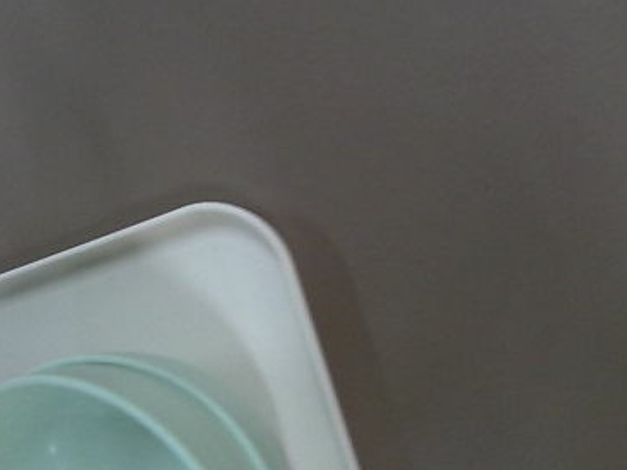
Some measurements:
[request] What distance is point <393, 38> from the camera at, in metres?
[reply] Close to 0.287m.
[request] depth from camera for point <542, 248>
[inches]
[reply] 11.1in, roughly.
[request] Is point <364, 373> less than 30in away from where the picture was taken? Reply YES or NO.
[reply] YES.
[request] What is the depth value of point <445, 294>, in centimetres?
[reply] Point <445, 294> sits about 29.2cm away.
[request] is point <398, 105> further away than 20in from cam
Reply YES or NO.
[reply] NO.
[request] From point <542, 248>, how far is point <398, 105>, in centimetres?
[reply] 7.2cm or so.
